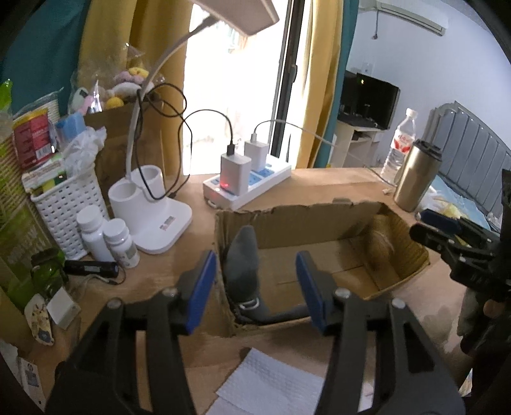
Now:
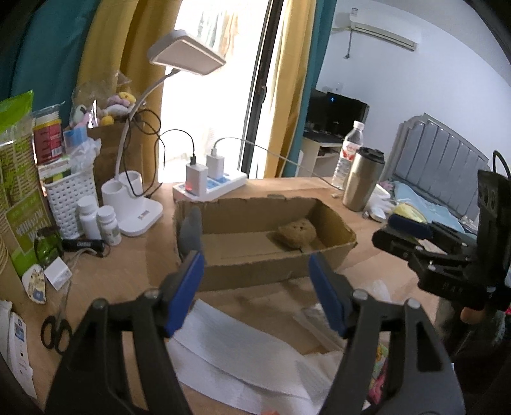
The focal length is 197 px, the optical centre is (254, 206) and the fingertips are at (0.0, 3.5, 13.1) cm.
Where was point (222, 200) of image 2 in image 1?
[278, 208]
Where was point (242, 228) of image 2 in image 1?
[299, 241]
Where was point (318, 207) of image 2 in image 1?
[384, 212]
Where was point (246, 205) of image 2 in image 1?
[306, 214]
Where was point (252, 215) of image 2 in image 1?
[314, 224]
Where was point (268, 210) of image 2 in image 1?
[332, 218]
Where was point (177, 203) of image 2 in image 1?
[215, 212]
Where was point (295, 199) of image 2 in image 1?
[362, 204]
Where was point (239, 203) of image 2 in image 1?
[298, 211]
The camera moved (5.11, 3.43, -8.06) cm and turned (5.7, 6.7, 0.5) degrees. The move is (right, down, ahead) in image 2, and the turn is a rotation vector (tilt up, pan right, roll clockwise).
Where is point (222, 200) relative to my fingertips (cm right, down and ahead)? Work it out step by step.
In image 1: (278, 208)
Lens distortion: small
With the camera's turn undone = (278, 208) rotated by (-5.7, -6.7, -0.5) degrees = (255, 228)
Parallax in x = 255 - 222 = 33 px
Pixels from centre = 255 - 254 = 1 px
Depth = (focal length · move right - pixels from centre · move ahead) / parallax = (197 · 5.11 - 1 · (-8.06)) / 33 = (1006.67 - (-8.06)) / 33 = 1014.73 / 33 = 30.7 cm
Right of the camera = (x - centre x) · depth / focal length = (222 - 254) · 30.7 / 197 = -5.0 cm
Down from the camera = (y - centre y) · depth / focal length = (200 - 206) · 30.7 / 197 = -0.9 cm
From the fingertips = (right, down, depth) - fingertips = (-5.0, -0.9, 30.7) - (0.0, 3.5, 13.1) = (-5.0, -4.4, 17.6) cm
Would closing now pinch that exact spot? no
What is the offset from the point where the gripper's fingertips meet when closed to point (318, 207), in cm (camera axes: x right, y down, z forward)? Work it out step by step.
In image 1: (384, 212)
Lens distortion: too large to triangulate
Depth ≈ 36.5 cm
Right of the camera ≈ 12.4 cm
Down from the camera ≈ 0.0 cm
From the fingertips = (right, down, depth) - fingertips = (12.4, 0.0, 36.5) - (0.0, 3.5, 13.1) = (12.4, -3.5, 23.4) cm
Would closing now pinch that exact spot? no
